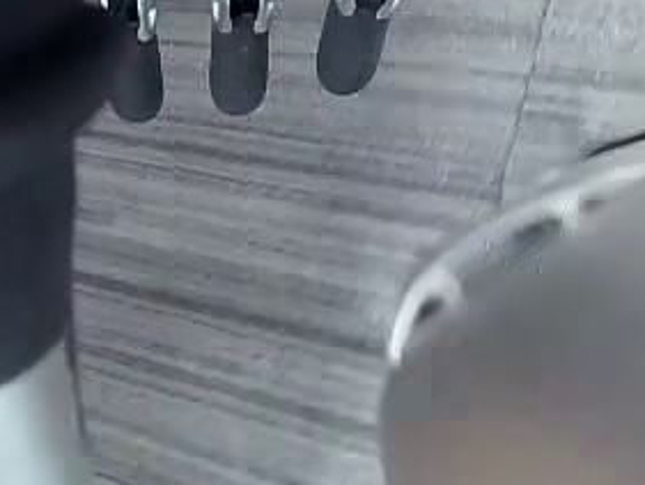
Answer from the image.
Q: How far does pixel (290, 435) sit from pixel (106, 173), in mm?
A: 298 millimetres
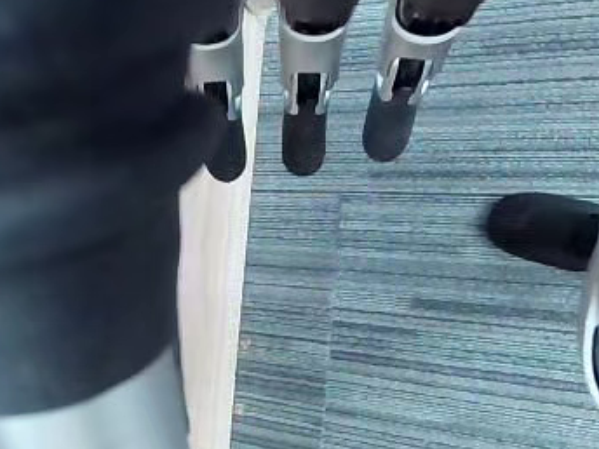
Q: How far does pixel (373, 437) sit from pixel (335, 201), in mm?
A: 279 millimetres
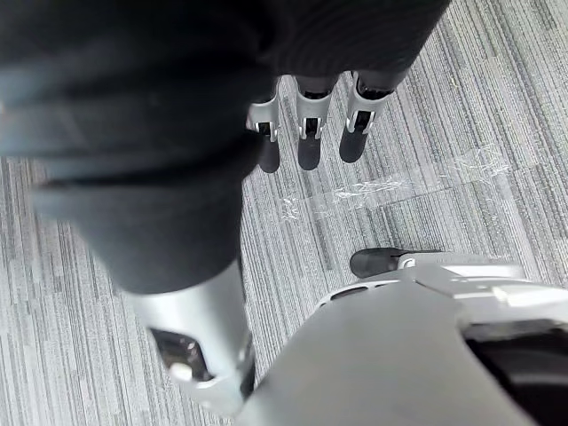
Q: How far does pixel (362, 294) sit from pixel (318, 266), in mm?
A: 479 millimetres
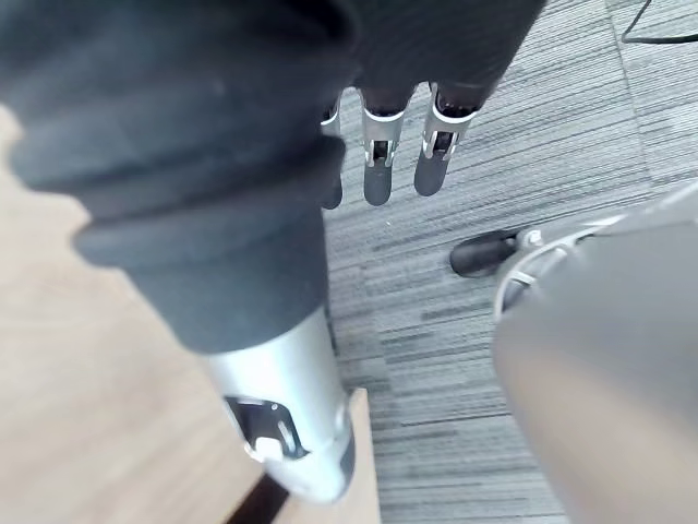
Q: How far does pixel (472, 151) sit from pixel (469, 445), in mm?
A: 519 millimetres
